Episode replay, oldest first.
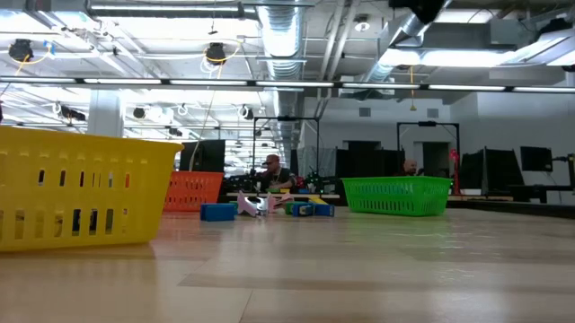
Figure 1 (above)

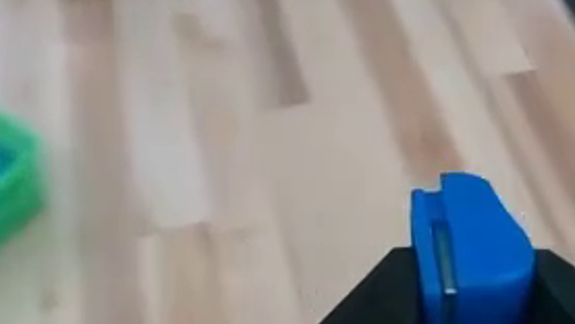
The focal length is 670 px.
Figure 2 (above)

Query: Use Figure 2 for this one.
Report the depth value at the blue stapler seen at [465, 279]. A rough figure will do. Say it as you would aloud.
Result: Nine centimetres
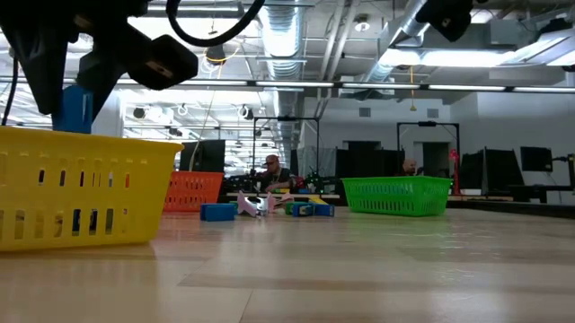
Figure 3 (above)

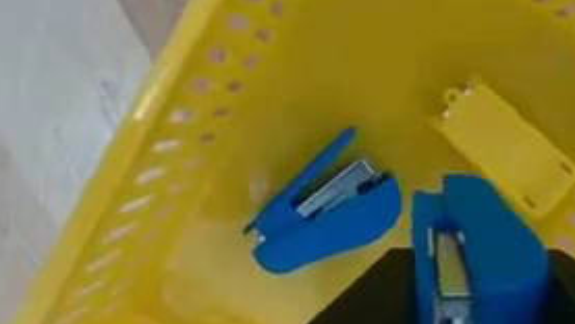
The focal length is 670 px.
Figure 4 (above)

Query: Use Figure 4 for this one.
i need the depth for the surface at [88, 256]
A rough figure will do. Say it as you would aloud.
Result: Fourteen centimetres
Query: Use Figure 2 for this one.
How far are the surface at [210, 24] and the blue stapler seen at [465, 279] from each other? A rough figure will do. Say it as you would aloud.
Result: Fifty-one centimetres
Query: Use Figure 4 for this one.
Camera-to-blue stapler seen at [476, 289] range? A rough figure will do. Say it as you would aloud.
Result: Eight centimetres
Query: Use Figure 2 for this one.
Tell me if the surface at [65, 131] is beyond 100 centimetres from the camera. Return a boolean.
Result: False
